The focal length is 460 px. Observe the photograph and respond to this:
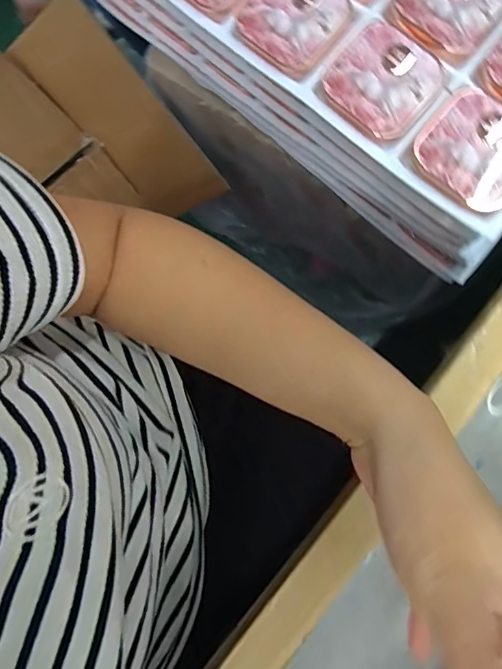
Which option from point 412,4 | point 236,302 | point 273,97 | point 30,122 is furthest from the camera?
point 30,122

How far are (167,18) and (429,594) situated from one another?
1.713 feet

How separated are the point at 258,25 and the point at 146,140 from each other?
426 millimetres

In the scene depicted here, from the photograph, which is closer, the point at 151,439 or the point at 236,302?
the point at 236,302

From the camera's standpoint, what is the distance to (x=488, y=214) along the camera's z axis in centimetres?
30.5

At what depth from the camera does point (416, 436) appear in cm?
21.1

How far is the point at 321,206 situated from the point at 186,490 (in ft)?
1.221

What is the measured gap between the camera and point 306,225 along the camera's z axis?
2.219 ft

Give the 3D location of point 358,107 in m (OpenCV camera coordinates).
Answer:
(0.081, -0.170, 0.311)

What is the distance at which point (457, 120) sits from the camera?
0.300 meters

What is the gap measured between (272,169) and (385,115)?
1.024 ft

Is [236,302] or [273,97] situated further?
[273,97]

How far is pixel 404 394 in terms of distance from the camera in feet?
0.720

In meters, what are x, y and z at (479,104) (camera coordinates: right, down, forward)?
(0.170, -0.169, 0.297)

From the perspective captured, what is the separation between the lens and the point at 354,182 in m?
0.459

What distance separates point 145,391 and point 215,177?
0.427 meters

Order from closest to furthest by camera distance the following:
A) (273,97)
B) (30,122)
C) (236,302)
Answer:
1. (236,302)
2. (273,97)
3. (30,122)

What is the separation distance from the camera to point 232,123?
1.858ft

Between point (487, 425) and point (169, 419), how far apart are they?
0.749 feet

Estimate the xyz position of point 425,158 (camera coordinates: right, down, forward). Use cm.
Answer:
(12.8, -12.8, 30.5)

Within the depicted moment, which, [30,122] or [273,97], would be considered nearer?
[273,97]

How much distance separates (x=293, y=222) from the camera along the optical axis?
70.6 cm

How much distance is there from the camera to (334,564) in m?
0.314
